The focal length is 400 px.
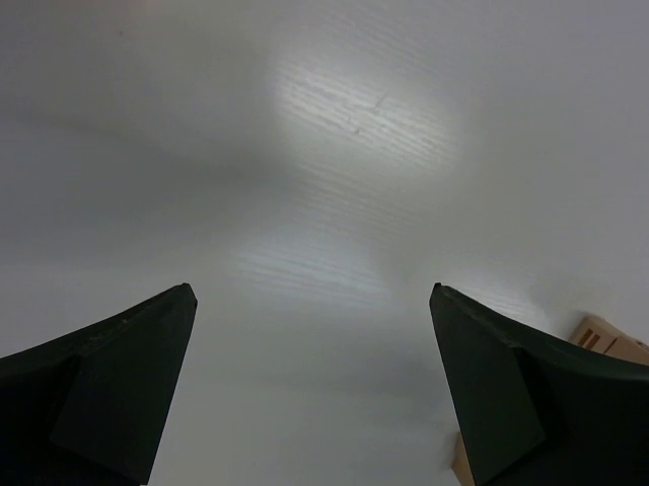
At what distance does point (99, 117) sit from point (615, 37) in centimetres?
28.3

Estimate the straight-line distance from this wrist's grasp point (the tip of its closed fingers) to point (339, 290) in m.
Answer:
0.109

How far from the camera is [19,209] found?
0.182 metres

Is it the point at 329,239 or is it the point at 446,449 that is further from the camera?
the point at 446,449

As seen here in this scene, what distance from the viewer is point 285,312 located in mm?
252

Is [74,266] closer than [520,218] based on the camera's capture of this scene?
Yes

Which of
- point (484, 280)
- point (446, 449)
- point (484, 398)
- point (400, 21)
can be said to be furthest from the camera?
point (446, 449)

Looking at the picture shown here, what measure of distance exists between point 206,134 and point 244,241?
0.062 m

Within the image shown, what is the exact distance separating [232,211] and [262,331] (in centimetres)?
8.5

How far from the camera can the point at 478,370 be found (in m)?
0.103

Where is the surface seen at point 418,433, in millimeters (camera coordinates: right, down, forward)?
(81, 172, 355)

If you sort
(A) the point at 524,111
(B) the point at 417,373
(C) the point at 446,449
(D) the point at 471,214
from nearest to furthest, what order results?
(A) the point at 524,111 → (D) the point at 471,214 → (B) the point at 417,373 → (C) the point at 446,449

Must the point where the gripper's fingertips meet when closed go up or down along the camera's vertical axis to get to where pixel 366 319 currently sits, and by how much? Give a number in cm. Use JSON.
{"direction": "down", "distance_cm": 3.4}

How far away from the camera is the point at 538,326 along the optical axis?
1.098ft

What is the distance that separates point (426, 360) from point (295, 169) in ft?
0.628

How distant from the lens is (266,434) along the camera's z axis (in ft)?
0.978

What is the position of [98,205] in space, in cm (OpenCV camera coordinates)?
(-11.1, -1.9, 19.1)

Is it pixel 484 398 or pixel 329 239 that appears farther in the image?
pixel 329 239

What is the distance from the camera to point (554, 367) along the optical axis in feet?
0.231

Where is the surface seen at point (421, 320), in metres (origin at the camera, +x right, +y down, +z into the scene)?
(0.068, 0.056, 0.291)

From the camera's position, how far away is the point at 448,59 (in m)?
0.208

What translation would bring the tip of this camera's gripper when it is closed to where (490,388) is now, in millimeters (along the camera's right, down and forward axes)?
(46, 17, -53)

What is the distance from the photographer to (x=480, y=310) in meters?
0.112

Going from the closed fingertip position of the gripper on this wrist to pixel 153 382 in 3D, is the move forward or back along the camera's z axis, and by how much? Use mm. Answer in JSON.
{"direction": "back", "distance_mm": 35}

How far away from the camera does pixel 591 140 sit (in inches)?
10.24

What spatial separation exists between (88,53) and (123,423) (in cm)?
14.9

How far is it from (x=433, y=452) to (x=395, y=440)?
2.09 inches
